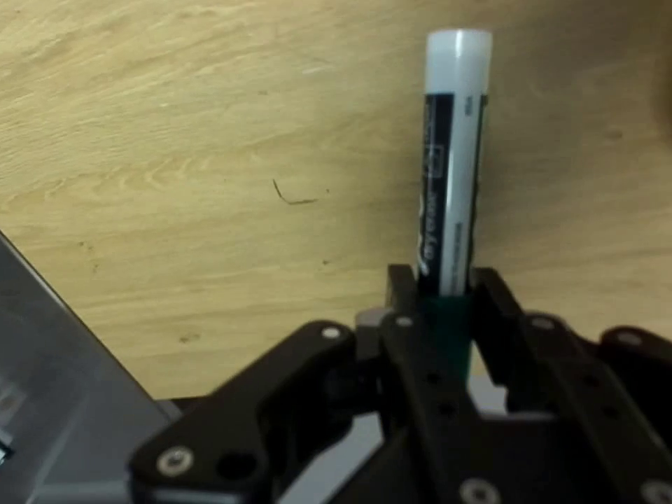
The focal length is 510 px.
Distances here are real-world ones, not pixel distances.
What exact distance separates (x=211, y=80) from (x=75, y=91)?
109 millimetres

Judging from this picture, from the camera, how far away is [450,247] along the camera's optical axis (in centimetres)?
14.9

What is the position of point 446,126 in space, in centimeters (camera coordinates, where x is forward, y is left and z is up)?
(14.0, -3.0, 3.4)

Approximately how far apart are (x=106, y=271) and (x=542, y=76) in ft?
1.392

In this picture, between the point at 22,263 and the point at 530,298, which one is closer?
the point at 530,298

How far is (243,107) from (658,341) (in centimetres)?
32.4

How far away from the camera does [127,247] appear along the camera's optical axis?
487mm

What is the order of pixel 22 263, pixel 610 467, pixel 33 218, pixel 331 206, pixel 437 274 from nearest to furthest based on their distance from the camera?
pixel 610 467 → pixel 437 274 → pixel 331 206 → pixel 33 218 → pixel 22 263

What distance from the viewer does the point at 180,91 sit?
380 mm

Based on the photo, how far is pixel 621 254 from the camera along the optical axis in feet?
1.385

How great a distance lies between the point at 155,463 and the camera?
8.2 centimetres

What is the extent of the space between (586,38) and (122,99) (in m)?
0.326

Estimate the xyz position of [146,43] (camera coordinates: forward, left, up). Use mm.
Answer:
(360, 132, 146)

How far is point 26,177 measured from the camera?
17.66 inches

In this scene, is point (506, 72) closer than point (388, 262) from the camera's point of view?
Yes

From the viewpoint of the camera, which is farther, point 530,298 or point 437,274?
point 530,298

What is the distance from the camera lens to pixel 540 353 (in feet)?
0.369

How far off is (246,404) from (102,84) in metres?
0.362

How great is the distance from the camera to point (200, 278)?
0.499 m

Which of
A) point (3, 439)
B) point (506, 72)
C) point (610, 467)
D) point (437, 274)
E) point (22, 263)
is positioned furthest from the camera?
point (3, 439)

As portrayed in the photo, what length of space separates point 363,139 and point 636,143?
0.630 ft

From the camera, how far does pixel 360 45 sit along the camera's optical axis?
340mm

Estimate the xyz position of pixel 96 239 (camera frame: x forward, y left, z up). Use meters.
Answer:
(0.485, 0.225, 0.012)
